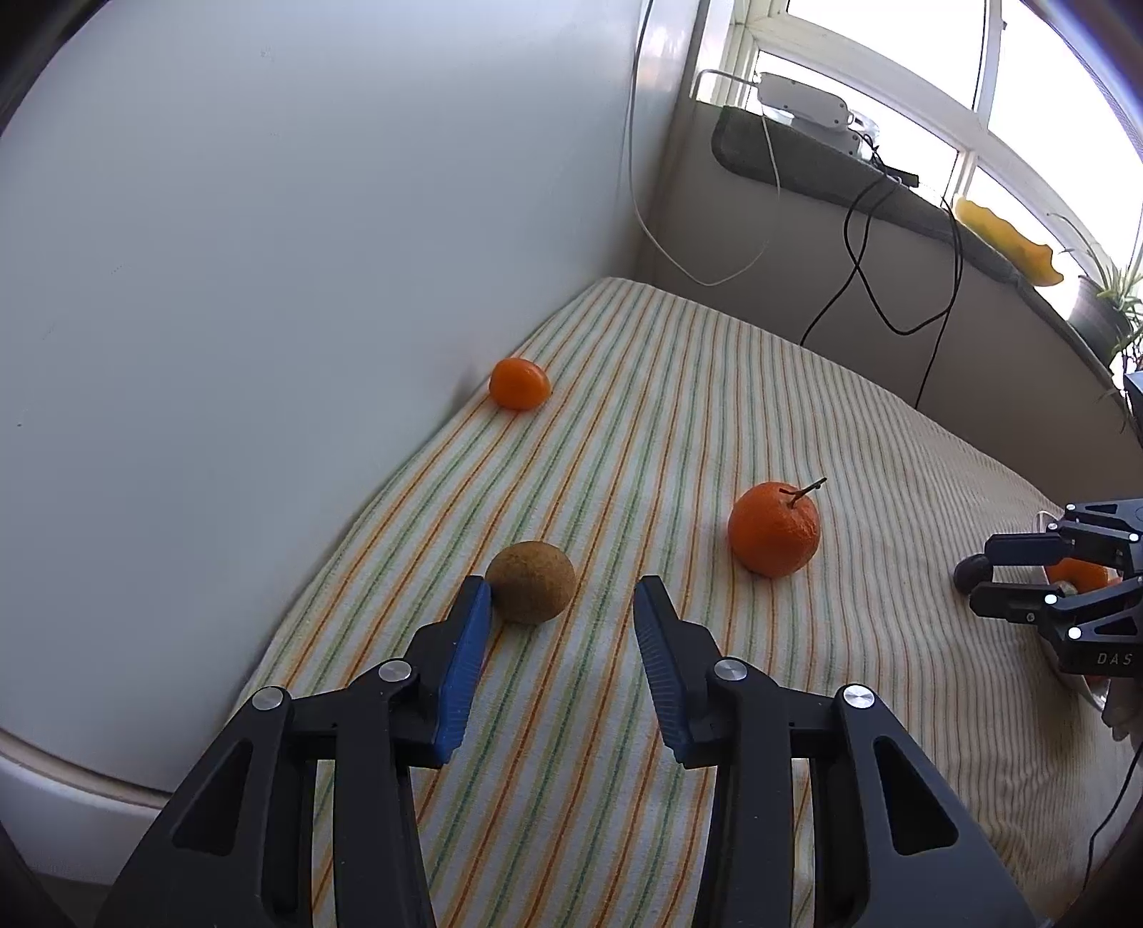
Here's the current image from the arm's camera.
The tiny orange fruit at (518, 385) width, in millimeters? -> 28 millimeters
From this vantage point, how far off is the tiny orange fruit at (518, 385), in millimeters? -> 196 millimeters
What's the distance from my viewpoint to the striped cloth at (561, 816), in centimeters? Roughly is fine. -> 9 centimeters
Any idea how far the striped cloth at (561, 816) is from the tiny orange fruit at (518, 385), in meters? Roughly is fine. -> 0.17 meters
